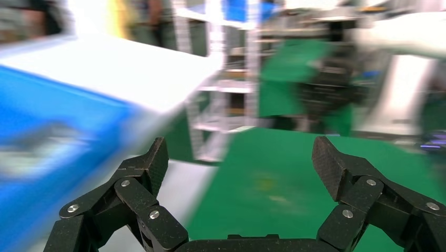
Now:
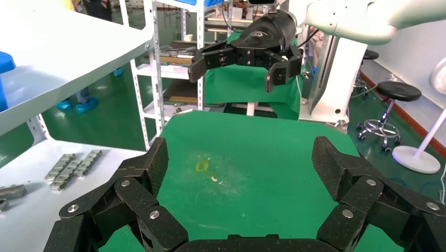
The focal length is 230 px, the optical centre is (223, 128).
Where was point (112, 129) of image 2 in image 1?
[167, 139]
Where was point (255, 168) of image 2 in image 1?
[316, 190]
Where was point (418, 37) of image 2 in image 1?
out of view
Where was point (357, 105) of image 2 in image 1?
[425, 112]
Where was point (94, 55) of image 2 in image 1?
[171, 86]
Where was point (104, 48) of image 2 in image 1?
[178, 78]
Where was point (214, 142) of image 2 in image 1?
[273, 161]
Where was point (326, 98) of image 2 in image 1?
[386, 107]
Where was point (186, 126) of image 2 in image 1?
[245, 144]
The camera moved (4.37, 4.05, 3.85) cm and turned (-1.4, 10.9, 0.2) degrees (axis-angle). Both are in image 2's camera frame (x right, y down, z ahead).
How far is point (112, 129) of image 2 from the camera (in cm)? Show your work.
In image 1: (167, 139)
Lens distortion: small
With the camera's turn undone = (167, 139) rotated by (1.4, -10.9, -0.2) degrees = (118, 134)
Disparity in x = 118 - 112 = 6 px, too small to triangulate
Depth by eye: about 213.8 cm
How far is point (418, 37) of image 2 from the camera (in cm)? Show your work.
In image 1: out of view, so can't triangulate
Depth by eye: about 238.7 cm
